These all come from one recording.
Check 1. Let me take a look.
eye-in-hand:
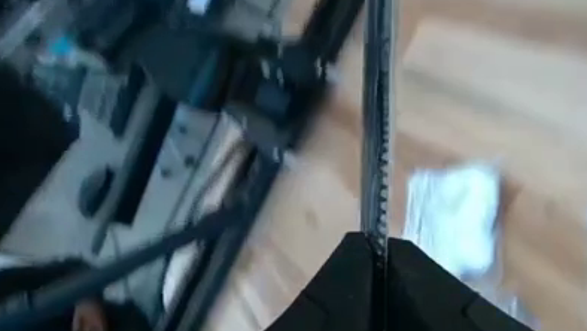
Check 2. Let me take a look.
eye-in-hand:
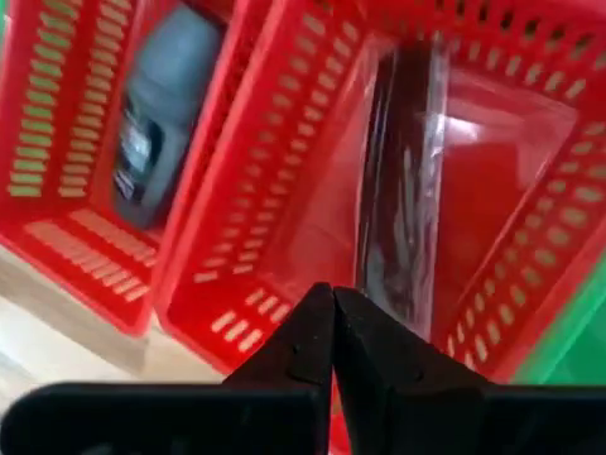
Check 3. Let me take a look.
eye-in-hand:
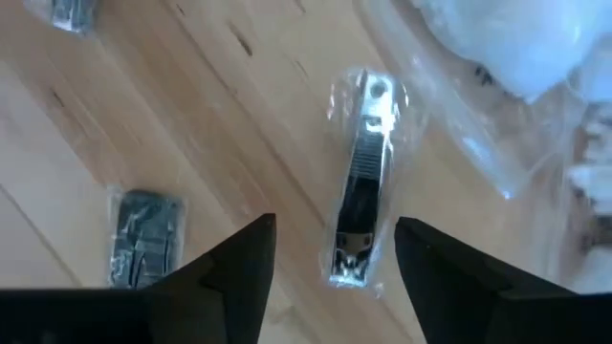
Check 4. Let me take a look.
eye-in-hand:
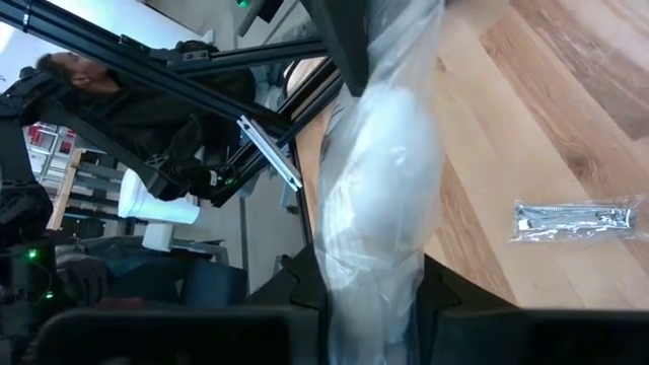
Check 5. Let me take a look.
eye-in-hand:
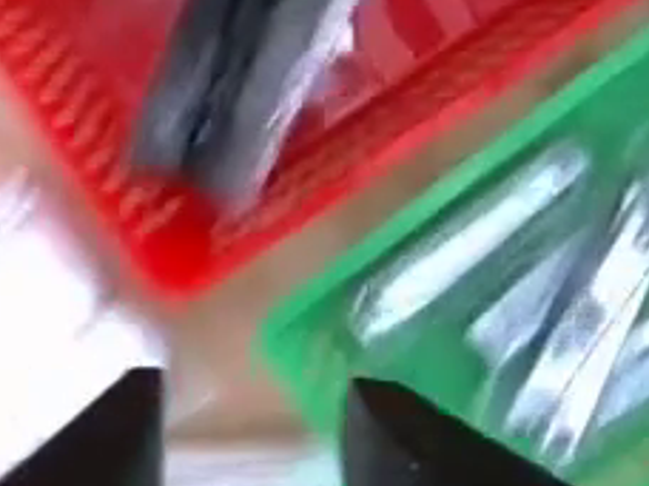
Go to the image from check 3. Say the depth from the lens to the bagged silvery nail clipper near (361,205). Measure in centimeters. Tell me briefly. Somewhere near 11.6 cm.
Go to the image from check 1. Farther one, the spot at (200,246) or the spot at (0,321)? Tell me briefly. The spot at (200,246) is further.
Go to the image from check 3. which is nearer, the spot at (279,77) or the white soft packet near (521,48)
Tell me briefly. That's the white soft packet near (521,48).
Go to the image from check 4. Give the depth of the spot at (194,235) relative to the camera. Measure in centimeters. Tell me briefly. 288.9 cm, roughly.
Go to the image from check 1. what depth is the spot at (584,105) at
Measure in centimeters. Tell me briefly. The depth is 29.5 cm.
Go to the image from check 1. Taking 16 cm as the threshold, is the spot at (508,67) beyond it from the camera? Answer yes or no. yes
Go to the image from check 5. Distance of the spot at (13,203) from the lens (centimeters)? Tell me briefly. Close to 25.6 cm.
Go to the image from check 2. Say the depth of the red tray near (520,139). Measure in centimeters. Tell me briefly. I'd estimate 15.4 cm.
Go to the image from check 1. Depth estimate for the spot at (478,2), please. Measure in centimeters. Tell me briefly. 39.6 cm, roughly.
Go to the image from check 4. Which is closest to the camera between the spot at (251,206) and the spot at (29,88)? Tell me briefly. The spot at (29,88), I think.
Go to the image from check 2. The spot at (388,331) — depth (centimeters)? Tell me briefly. I'd estimate 7.6 cm.
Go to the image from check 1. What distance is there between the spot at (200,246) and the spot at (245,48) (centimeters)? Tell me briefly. Roughly 27.5 cm in a straight line.
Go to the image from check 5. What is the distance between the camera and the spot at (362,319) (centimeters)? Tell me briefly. It's roughly 26.7 cm from the lens.
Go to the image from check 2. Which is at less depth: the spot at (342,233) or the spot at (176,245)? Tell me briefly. It's the spot at (176,245).
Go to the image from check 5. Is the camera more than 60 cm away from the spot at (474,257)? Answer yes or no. no
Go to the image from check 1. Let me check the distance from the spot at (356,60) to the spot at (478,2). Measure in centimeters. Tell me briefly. approx 15.2 cm
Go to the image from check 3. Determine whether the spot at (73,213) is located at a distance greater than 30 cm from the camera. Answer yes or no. no
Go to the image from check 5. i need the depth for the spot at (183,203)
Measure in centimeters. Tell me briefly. 24.6 cm, roughly.
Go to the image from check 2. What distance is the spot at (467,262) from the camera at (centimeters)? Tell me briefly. Somewhere near 16.7 cm.
